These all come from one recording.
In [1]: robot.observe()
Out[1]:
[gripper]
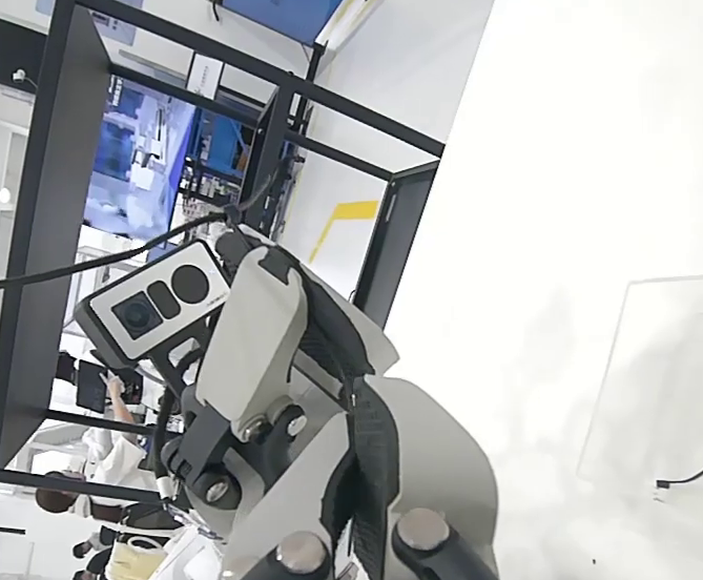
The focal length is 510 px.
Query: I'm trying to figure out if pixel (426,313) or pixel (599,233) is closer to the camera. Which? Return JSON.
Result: {"answer": "pixel (599,233)"}
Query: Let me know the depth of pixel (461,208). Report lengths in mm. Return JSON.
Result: {"answer_mm": 488}
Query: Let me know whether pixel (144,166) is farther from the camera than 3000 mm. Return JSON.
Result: {"answer": true}
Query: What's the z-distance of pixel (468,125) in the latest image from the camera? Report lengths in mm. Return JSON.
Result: {"answer_mm": 529}
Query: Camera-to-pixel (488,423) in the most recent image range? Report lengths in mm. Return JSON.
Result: {"answer_mm": 355}
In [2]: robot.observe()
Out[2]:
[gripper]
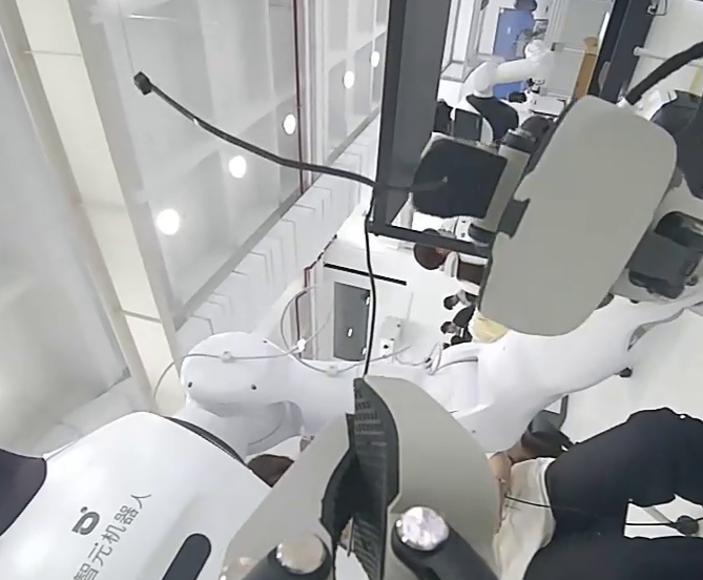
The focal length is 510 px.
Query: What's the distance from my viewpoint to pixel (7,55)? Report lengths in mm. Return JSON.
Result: {"answer_mm": 2586}
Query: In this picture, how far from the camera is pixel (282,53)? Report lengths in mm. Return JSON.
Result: {"answer_mm": 4103}
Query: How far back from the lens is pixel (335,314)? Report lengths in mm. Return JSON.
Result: {"answer_mm": 4808}
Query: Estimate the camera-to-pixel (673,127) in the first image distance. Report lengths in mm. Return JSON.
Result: {"answer_mm": 291}
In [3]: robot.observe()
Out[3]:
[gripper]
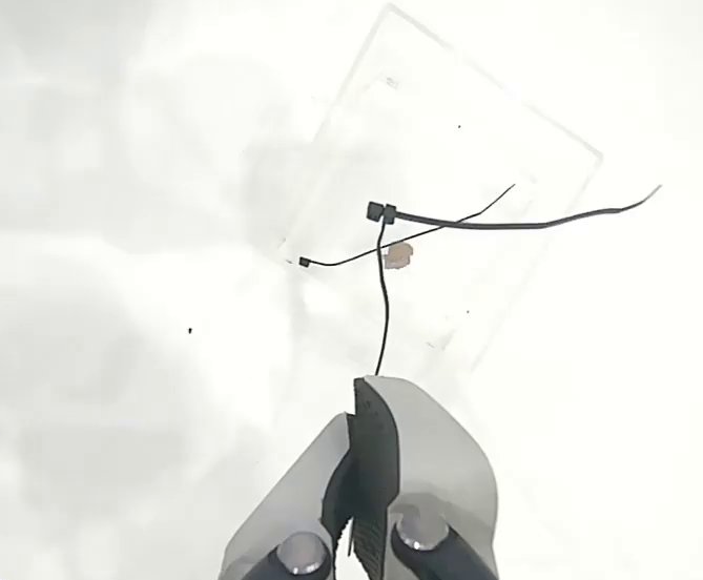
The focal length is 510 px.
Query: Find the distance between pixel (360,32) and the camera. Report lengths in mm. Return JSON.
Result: {"answer_mm": 227}
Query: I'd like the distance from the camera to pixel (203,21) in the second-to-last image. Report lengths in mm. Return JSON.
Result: {"answer_mm": 3444}
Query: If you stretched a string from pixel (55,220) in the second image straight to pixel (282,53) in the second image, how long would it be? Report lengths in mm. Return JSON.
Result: {"answer_mm": 2110}
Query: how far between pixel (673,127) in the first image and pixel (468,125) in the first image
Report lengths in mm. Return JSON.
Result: {"answer_mm": 257}
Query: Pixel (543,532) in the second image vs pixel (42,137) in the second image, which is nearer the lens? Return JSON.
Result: {"answer": "pixel (543,532) in the second image"}
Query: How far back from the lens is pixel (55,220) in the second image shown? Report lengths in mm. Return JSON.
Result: {"answer_mm": 2992}
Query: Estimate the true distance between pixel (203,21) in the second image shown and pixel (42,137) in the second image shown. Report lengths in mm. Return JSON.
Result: {"answer_mm": 1332}
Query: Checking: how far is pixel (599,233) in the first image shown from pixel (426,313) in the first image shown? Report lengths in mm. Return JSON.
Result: {"answer_mm": 206}
